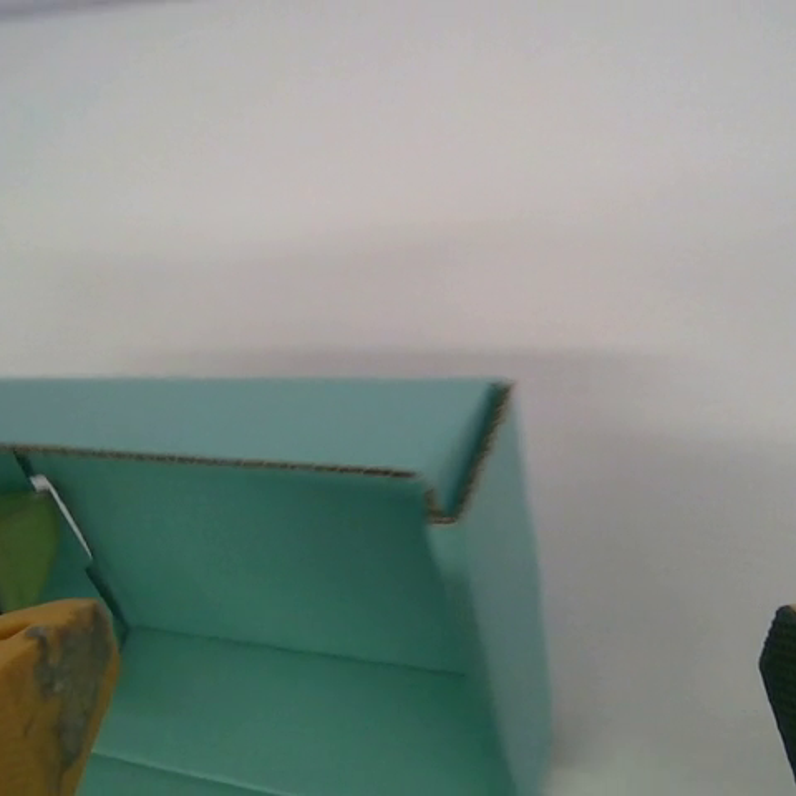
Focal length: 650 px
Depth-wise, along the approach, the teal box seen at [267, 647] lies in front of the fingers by 72 millimetres.
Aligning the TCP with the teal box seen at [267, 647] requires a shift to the left.
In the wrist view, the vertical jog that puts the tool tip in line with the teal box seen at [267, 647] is 79 millimetres down.
